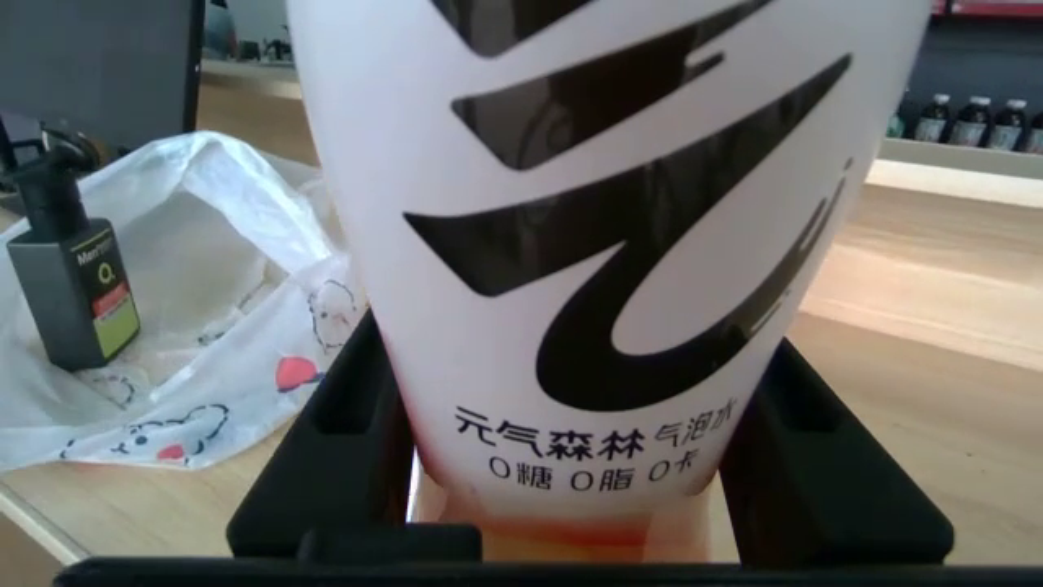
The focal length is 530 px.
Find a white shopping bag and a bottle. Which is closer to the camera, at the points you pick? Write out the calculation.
White shopping bag: at (248, 291), depth ≈ 49.8 cm
Bottle: at (67, 261), depth ≈ 35.0 cm
Comparison: 35.0 < 49.8
Answer: bottle
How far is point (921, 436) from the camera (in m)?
0.41
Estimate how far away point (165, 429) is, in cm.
31.1
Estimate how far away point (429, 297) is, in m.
0.06
